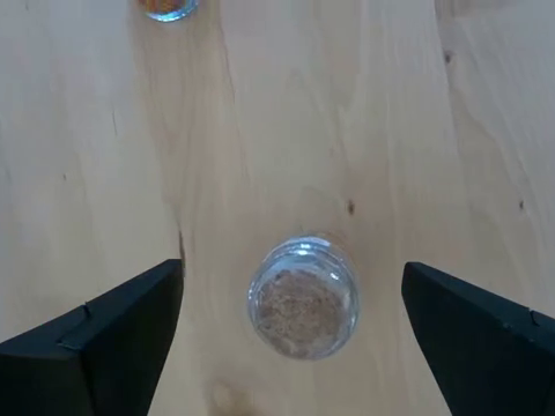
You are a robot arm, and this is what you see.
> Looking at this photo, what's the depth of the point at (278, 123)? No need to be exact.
0.18 metres.
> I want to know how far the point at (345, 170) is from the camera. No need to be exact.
0.17 metres.
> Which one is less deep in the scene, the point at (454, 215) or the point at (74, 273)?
The point at (454, 215).
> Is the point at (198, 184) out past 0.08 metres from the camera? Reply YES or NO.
YES.
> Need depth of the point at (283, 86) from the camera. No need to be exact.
0.18 metres.
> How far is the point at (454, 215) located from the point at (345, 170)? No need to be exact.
0.05 metres.
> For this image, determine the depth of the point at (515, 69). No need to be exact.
0.16 metres.
